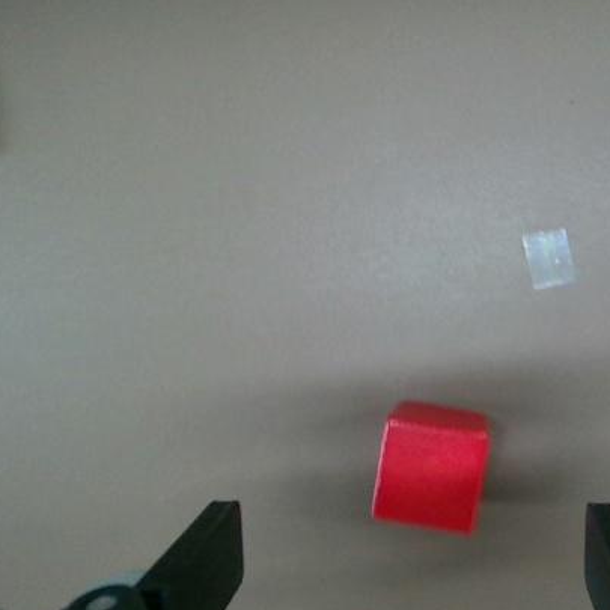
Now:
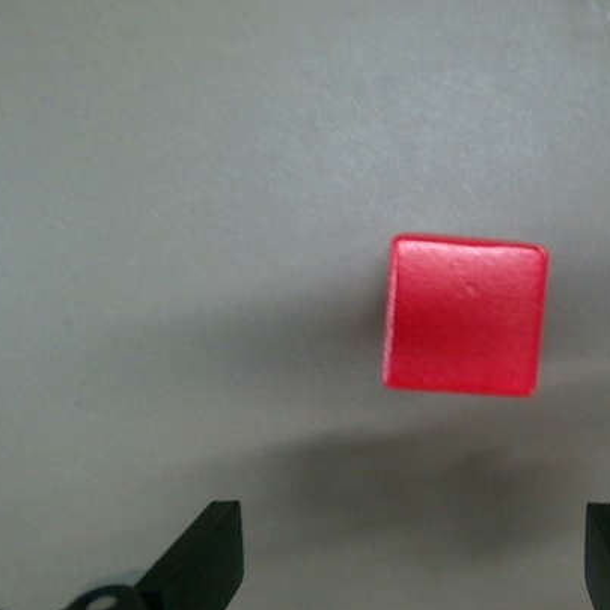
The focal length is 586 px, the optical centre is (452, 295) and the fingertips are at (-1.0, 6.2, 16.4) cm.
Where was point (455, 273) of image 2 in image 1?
[424, 446]
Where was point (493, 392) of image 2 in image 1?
[445, 527]
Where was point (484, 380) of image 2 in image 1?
[439, 520]
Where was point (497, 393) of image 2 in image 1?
[449, 529]
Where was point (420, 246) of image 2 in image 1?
[402, 425]
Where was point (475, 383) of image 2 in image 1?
[433, 520]
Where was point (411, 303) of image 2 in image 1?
[394, 464]
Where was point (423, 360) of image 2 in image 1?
[399, 503]
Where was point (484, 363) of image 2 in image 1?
[440, 509]
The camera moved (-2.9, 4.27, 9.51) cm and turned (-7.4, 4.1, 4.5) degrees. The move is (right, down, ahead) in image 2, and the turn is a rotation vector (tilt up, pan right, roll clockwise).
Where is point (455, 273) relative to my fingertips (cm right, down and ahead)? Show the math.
Same point in image 1: (424, 446)
Lens distortion: small
Corrected for the turn = (424, 446) rotated by (7.4, -4.1, -4.5) degrees = (392, 371)
Disparity in y = 371 - 273 = 98 px
Pixels from centre = 371 - 295 = 76 px
Depth = (focal length * move down - pixels from centre * move ahead) / disparity = (586 * 4.27 - 76 * 9.51) / 98 = (2502.22 - 722.76) / 98 = 1779.46 / 98 = 18.2 cm
Right of the camera = (x - centre x) * depth / focal length = (455 - 452) * 18.2 / 586 = 0.1 cm
Down from the camera = (y - centre y) * depth / focal length = (273 - 295) * 18.2 / 586 = -0.7 cm
From the fingertips = (right, down, depth) - fingertips = (0.1, -0.7, 18.2) - (-1.0, 6.2, 16.4) = (1.1, -6.9, 1.8) cm
Between the fingers? no
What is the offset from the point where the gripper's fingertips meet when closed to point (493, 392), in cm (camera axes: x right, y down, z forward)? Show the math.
Same point in image 1: (445, 527)
Lens distortion: small
Corrected for the turn = (445, 527) rotated by (7.4, -4.1, -4.5) degrees = (419, 445)
Disparity in x = 419 - 493 = -74 px
Pixels from centre = 419 - 452 = -33 px
Depth = (focal length * move right - pixels from centre * move ahead) / disparity = (586 * (-2.9) - (-33) * 9.51) / (-74) = (-1699.4 - (-313.83)) / (-74) = -1385.57 / (-74) = 18.7 cm
Right of the camera = (x - centre x) * depth / focal length = (493 - 452) * 18.7 / 586 = 1.3 cm
Down from the camera = (y - centre y) * depth / focal length = (392 - 295) * 18.7 / 586 = 3.1 cm
From the fingertips = (right, down, depth) - fingertips = (1.3, 3.1, 18.7) - (-1.0, 6.2, 16.4) = (2.3, -3.1, 2.3) cm
Between the fingers? no
